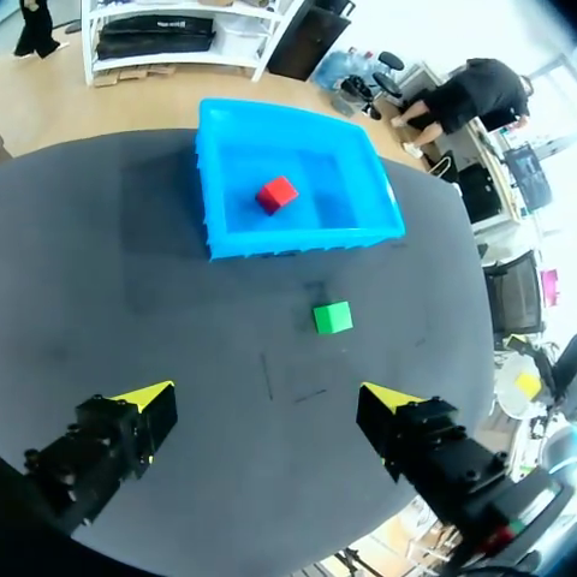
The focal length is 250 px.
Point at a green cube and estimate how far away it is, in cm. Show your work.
Pixel: (333, 317)
Endpoints: (316, 322), (350, 314)
Size in pixels = √((350 - 316)² + (322 - 314)²) = 35 px
Physical size ≈ 3.8 cm
Distance = focal length × physical size / size in pixels = 250 × 3.8 / 35 = 27.1 cm
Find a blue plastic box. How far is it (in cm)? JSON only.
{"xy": [250, 143], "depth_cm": 27.6}
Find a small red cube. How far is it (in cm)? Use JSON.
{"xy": [277, 192], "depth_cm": 25.1}
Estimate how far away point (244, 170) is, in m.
0.273
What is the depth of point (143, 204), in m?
0.232
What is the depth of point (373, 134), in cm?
158.1
